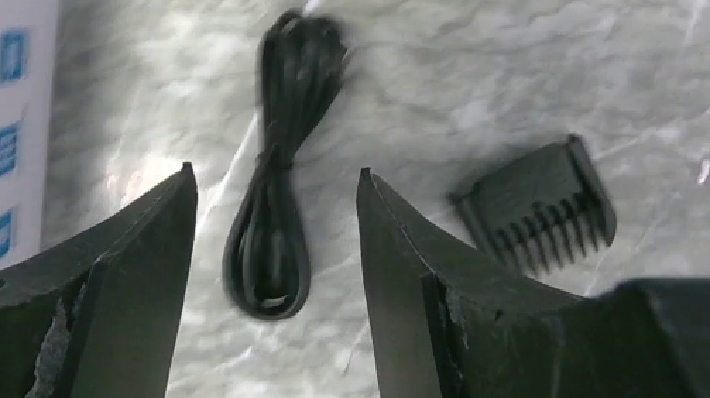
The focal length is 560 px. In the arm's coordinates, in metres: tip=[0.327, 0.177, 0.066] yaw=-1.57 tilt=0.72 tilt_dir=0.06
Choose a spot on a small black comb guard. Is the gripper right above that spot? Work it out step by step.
Small black comb guard: at (535, 212)
Spot straight below the gripper: (287, 152)
Error right in the image ≈ 0.088 m
Error up in the image ≈ -0.022 m
Image right, in the arm's axes = (cos(yaw), sin(yaw)) = (cos(-1.57), sin(-1.57)) = (0.001, -1.000)
Image up, in the arm's axes = (-sin(yaw), cos(yaw)) = (1.000, 0.001)
Move = error right · image right + error up · image up = 0.088 · (0.001, -1.000) + (-0.022) · (1.000, 0.001) = (-0.022, -0.088) m
Goal = tip + move = (0.327, 0.177) + (-0.022, -0.088) = (0.305, 0.089) m
Distance to move = √((-0.022)² + (-0.088)²) = 0.091 m
Lined up (within 0.02 m)? 0.091 ≥ 0.02, so no
